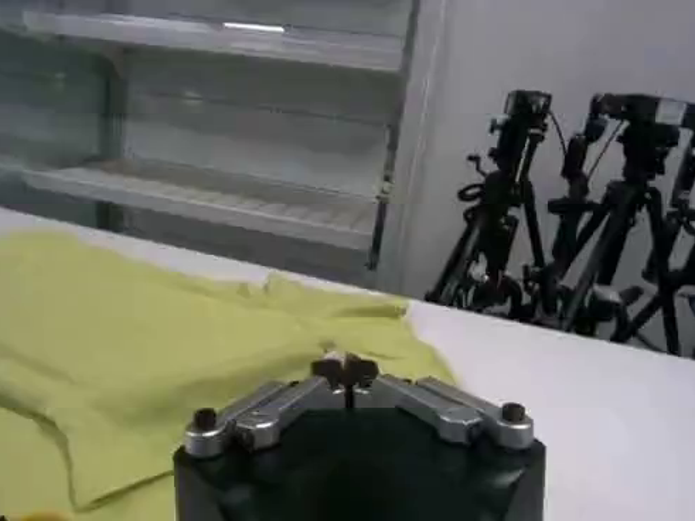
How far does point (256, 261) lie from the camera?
1.436 m

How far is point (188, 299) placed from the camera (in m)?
0.441

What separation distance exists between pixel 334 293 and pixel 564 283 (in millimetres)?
765

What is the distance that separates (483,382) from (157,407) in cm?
24.8

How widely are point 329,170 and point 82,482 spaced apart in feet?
3.847

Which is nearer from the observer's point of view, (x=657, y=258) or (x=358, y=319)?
(x=358, y=319)

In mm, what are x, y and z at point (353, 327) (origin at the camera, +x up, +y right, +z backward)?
(-62, 5, -436)

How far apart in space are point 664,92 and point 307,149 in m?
0.995

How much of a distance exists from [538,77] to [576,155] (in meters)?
0.464

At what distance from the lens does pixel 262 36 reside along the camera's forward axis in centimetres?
93.9

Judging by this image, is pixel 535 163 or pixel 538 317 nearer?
pixel 538 317

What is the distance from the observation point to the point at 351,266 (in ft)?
4.483

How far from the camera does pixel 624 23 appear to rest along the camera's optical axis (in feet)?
4.198

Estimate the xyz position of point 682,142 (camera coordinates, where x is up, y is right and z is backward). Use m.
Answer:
(0.285, 0.810, -1.154)

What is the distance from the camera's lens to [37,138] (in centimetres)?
117.9

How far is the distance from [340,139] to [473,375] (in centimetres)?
102.2

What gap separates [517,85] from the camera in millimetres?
1352

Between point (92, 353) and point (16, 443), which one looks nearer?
point (16, 443)

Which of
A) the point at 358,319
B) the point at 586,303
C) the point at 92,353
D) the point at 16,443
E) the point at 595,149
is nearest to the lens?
the point at 16,443

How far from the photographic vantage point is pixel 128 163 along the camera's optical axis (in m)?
1.389

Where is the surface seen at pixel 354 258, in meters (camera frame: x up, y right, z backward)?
(0.006, 0.019, -1.354)

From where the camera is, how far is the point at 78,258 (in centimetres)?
49.3

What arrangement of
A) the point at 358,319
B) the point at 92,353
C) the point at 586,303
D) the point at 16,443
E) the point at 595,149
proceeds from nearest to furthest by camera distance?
the point at 16,443, the point at 92,353, the point at 358,319, the point at 586,303, the point at 595,149
